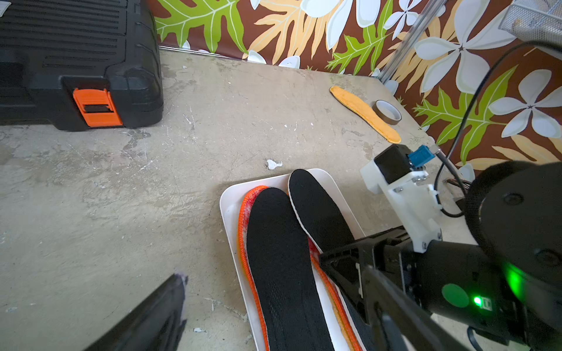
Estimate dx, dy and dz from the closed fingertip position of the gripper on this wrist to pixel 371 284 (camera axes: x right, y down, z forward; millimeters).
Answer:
(43, -2, -4)

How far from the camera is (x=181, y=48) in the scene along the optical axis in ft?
1.646

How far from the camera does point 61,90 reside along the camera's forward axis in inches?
8.82

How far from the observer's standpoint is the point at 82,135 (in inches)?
11.06

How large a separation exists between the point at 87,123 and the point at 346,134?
47.2 cm

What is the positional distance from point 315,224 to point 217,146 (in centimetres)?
20.6

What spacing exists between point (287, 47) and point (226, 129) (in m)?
0.341

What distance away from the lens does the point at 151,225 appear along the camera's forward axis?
0.245 m

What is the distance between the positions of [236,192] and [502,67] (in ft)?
2.423

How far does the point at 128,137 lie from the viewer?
0.990 feet

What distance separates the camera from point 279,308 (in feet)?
0.700

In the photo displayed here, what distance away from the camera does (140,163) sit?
0.284 metres

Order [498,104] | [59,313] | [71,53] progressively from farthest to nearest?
1. [498,104]
2. [71,53]
3. [59,313]

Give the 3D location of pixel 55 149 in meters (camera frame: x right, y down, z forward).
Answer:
(-0.296, -0.028, 0.260)

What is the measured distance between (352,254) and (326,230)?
0.082m

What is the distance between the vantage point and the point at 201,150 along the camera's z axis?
329 millimetres

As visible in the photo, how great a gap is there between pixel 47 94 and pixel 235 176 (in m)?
0.232

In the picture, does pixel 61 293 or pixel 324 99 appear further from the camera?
pixel 324 99

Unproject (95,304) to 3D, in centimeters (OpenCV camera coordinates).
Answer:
(-17.9, 12.2, 19.2)

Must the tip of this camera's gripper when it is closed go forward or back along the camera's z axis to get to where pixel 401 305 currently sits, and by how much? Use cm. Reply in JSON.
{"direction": "back", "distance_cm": 2.4}

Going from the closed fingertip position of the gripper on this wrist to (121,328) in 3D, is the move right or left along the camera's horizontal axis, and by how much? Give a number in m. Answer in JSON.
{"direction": "left", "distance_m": 0.051}

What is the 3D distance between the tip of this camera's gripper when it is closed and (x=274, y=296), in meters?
0.146

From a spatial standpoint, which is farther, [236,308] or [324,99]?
[324,99]

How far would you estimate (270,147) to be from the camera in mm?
380

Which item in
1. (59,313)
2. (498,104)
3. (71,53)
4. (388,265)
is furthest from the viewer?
(498,104)

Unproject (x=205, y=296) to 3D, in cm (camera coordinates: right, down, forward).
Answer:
(-8.2, 13.2, 22.2)

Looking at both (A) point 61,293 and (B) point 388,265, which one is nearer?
(B) point 388,265
